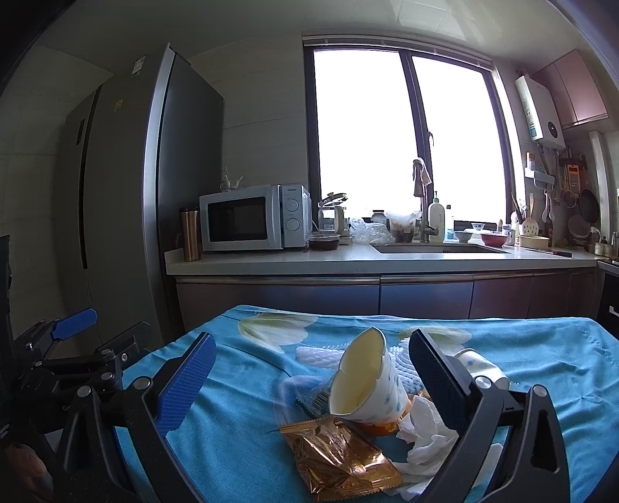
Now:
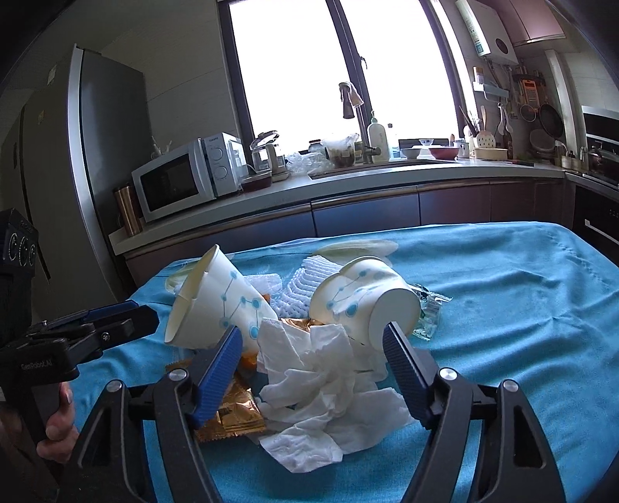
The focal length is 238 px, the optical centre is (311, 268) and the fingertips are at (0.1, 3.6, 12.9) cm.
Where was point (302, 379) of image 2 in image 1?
[440, 442]
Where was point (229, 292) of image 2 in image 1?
[390, 373]
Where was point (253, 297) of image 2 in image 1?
[399, 377]
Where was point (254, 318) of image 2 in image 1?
[398, 395]
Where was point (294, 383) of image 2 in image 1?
[436, 445]
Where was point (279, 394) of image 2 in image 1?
[424, 454]
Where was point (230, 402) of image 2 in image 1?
[365, 462]
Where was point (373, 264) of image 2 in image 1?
[475, 356]
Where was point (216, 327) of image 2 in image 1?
[381, 403]
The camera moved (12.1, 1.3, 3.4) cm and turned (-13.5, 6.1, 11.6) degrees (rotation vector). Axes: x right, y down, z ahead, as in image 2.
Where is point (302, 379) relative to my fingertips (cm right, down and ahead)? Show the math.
Same point in image 1: (440, 442)
Lens distortion: too large to triangulate
Estimated depth ≈ 14.1 cm
Right of the camera ≈ -0.5 cm
Down from the camera ≈ 7.2 cm
From the fingertips = (right, down, depth) - fingertips = (-0.5, 7.2, 14.1) - (0.1, 3.6, 12.9) = (-0.6, 3.6, 1.2) cm
Would the fingertips close on that exact spot? no
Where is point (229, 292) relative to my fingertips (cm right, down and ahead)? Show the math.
Same point in image 1: (390, 373)
Lens distortion: too large to triangulate
Estimated depth ≈ 16.5 cm
Right of the camera ≈ -5.9 cm
Down from the camera ≈ 1.8 cm
From the fingertips = (right, down, depth) - fingertips = (-5.9, 1.8, 16.5) - (0.1, 3.6, 12.9) = (-6.0, -1.8, 3.6) cm
Would the fingertips close on that exact spot? no
